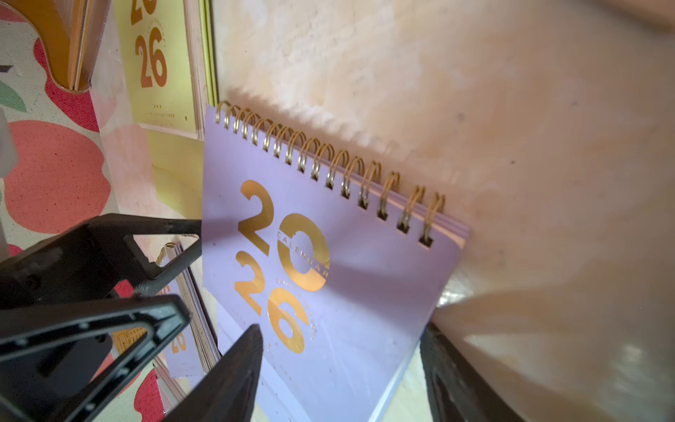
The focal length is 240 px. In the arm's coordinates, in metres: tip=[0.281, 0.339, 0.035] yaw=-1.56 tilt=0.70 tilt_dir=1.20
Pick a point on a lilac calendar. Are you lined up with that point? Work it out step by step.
Lilac calendar: pixel (328, 274)
Going straight down, the gripper lands at: (356, 323)
Error right in the image ≈ -0.015 m
Error up in the image ≈ 0.017 m
Image right, in the arm's axes = (cos(yaw), sin(yaw)) = (cos(-1.56), sin(-1.56)) = (0.011, -1.000)
Image up, in the arm's axes = (-sin(yaw), cos(yaw)) = (1.000, 0.011)
Move = error right × image right + error up × image up = -0.015 × (0.011, -1.000) + 0.017 × (1.000, 0.011) = (0.017, 0.015) m
New position = tip + move = (0.281, 0.339) + (0.017, 0.015) = (0.298, 0.354) m
Length of the move = √(0.017² + 0.015²) = 0.023 m
Lined up (within 0.02 m)? 0.023 ≥ 0.02, so no
